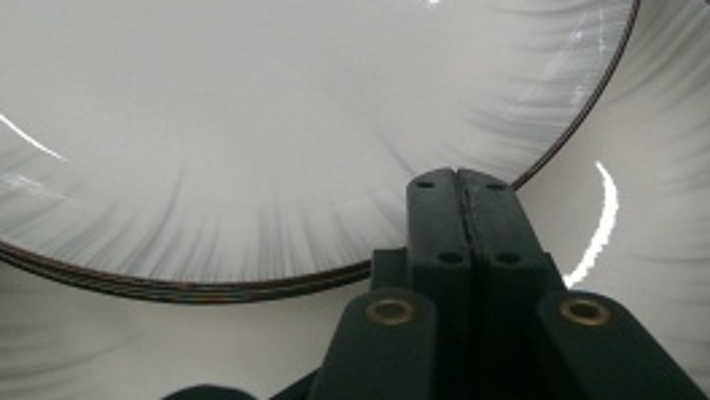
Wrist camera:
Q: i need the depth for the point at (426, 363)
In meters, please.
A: 0.06
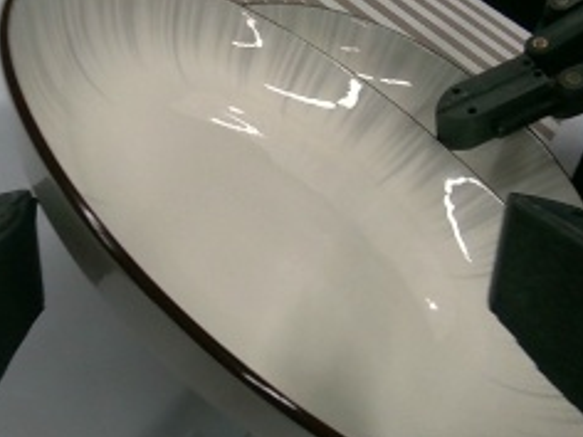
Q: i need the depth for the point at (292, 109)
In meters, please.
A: 0.22
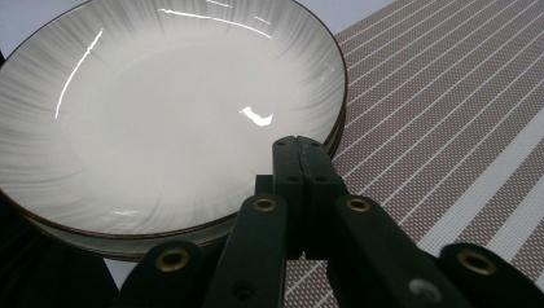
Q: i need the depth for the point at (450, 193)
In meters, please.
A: 0.15
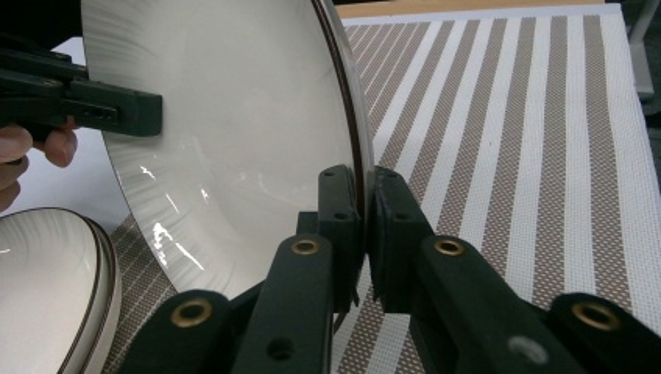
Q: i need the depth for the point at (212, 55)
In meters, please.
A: 0.16
